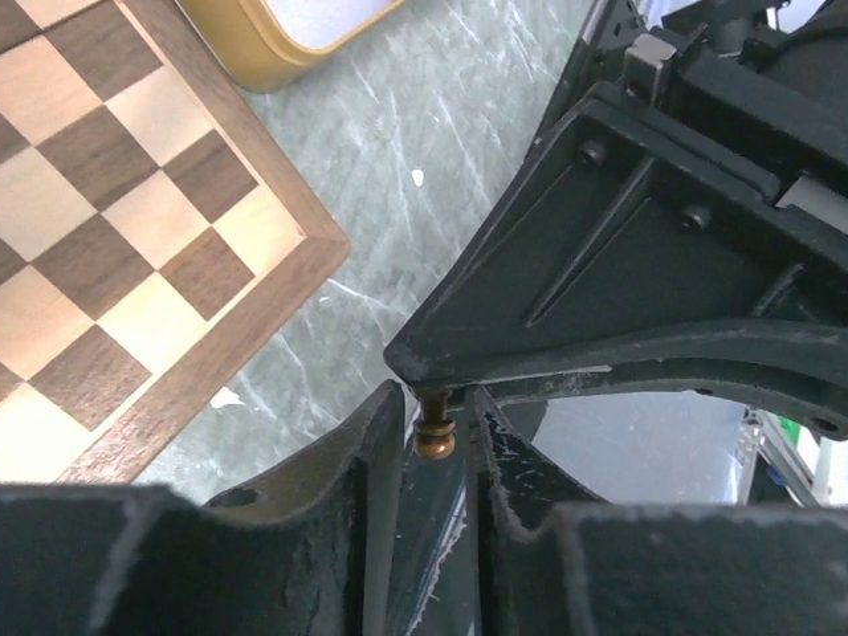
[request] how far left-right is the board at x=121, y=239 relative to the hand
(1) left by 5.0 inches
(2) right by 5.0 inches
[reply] (1)
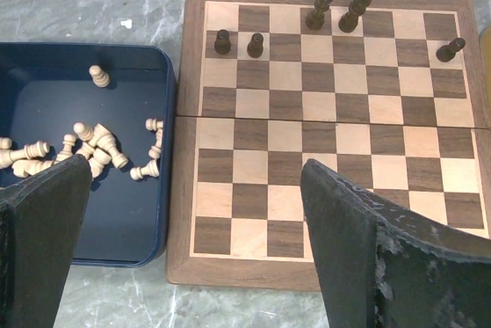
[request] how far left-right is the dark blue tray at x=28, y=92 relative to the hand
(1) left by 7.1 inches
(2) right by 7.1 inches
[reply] (1)
